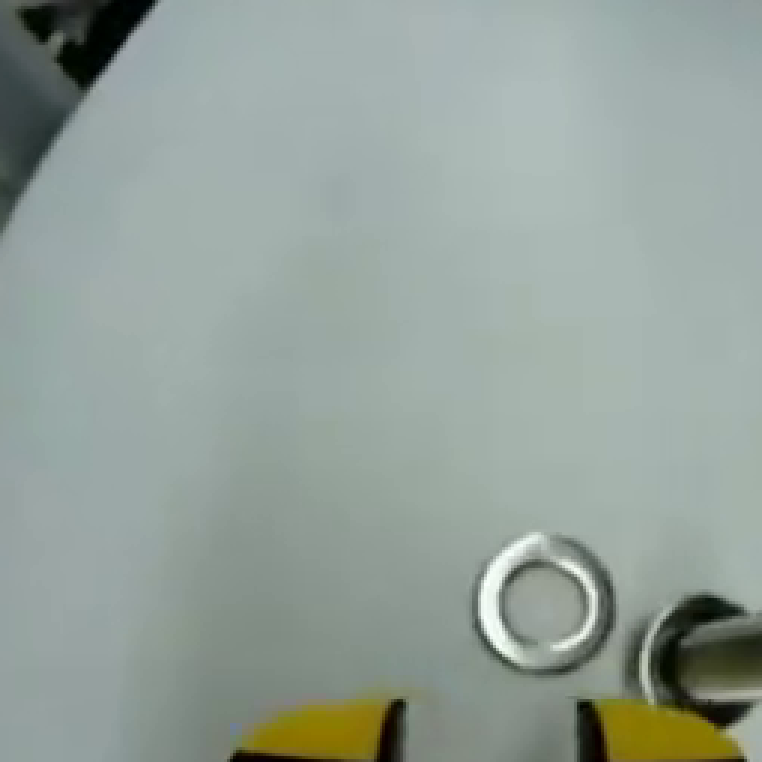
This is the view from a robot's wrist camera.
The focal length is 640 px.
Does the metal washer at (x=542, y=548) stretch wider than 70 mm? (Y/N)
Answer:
N
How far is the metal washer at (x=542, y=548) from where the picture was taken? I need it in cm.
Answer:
Roughly 16.1 cm from the viewpoint.
